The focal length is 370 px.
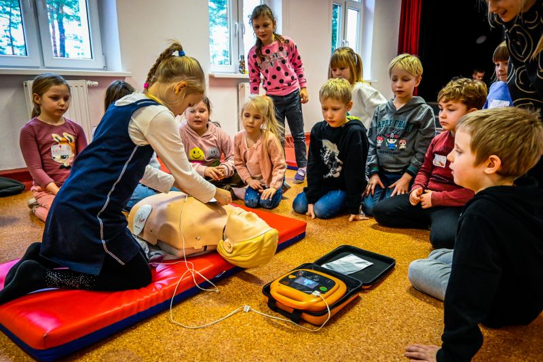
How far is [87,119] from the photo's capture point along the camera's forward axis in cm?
335

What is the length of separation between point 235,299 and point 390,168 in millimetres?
1570

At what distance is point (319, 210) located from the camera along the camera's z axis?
2391mm

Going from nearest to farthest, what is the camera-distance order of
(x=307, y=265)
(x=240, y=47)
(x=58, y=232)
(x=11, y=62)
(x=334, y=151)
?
(x=58, y=232), (x=307, y=265), (x=334, y=151), (x=11, y=62), (x=240, y=47)

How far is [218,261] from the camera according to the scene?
5.15 ft

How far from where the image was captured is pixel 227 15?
15.0 ft

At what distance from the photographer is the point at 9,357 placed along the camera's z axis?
1131mm

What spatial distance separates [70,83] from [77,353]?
2.67 m

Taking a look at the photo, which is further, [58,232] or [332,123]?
[332,123]

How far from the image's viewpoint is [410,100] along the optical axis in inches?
97.3

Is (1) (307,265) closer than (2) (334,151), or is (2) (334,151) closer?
(1) (307,265)

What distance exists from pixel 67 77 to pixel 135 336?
2.85 metres

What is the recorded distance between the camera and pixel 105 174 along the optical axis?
4.20 feet

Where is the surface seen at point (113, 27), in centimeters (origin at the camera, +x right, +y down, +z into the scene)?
(-151, -146, 349)

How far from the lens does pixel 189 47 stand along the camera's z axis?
157 inches

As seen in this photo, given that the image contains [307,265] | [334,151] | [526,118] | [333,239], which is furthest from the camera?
[334,151]

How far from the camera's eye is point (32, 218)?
2.37 meters

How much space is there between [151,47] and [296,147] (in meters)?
1.80

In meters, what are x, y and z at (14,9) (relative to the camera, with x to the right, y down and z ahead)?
(-2.16, -1.44, 3.07)

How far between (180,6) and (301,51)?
77.9 inches

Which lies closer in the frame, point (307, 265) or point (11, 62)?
point (307, 265)

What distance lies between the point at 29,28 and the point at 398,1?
6449 millimetres

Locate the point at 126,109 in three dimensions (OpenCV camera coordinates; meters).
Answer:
(-0.52, -0.26, 1.32)
